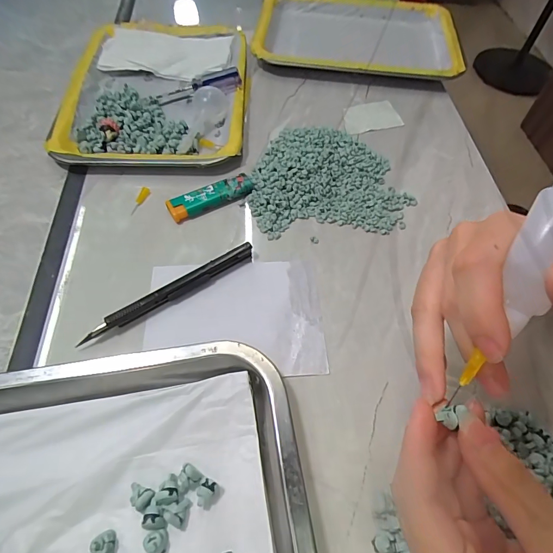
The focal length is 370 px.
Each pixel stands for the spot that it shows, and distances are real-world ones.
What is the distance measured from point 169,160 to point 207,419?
0.24m

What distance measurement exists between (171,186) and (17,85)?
0.898 ft

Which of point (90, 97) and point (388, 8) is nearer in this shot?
point (90, 97)

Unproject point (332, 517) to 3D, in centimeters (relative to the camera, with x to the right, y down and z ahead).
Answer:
(3.3, 14.1, 21.8)

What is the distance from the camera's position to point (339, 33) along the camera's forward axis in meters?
0.59

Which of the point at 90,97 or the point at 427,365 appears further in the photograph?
the point at 90,97

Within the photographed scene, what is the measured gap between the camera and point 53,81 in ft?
1.47

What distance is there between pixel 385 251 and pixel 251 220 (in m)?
0.12

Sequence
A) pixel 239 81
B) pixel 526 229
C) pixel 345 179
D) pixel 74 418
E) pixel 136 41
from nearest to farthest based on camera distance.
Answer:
1. pixel 526 229
2. pixel 74 418
3. pixel 345 179
4. pixel 239 81
5. pixel 136 41

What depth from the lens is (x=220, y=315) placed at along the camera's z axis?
11.37 inches

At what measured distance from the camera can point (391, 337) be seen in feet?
0.92

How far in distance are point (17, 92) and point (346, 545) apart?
58.0 cm

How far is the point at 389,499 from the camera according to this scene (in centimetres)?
22.0

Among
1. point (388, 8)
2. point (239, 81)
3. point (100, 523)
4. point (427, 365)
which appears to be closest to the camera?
point (427, 365)

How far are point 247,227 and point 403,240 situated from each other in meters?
0.14

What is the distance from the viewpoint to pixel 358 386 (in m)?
0.26

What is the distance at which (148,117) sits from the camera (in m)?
0.41

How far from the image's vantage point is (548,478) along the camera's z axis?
225 millimetres

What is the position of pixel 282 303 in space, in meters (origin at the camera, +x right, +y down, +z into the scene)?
(0.005, 0.021, 0.295)

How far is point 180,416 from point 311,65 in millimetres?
423

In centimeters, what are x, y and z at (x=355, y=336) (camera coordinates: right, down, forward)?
(5.9, 4.5, 28.2)

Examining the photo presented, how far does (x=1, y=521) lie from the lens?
21.0cm
